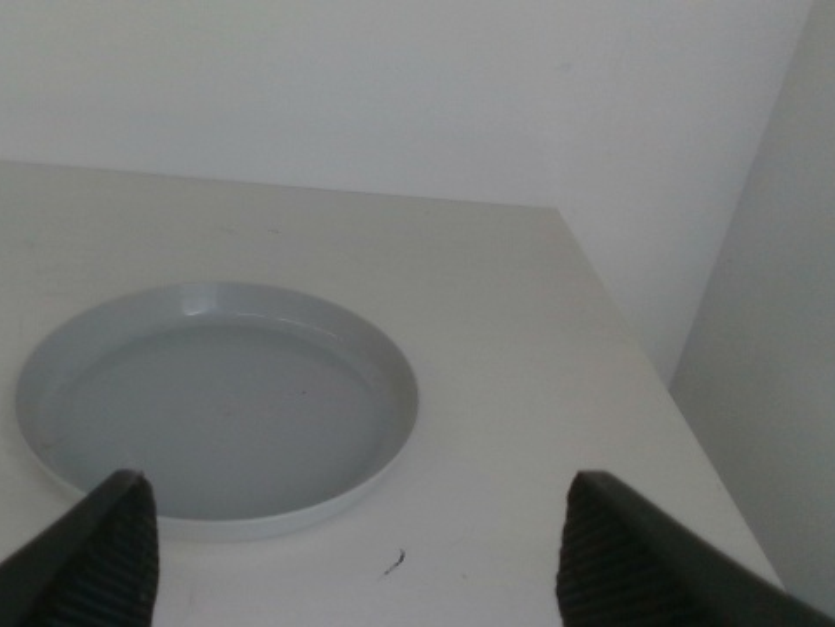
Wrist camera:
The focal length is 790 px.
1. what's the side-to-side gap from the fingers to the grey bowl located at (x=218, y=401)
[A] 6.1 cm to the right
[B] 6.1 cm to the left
B
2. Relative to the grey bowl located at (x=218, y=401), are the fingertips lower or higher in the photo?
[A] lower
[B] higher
A
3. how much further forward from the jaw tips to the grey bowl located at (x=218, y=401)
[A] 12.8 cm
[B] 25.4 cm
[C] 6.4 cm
B
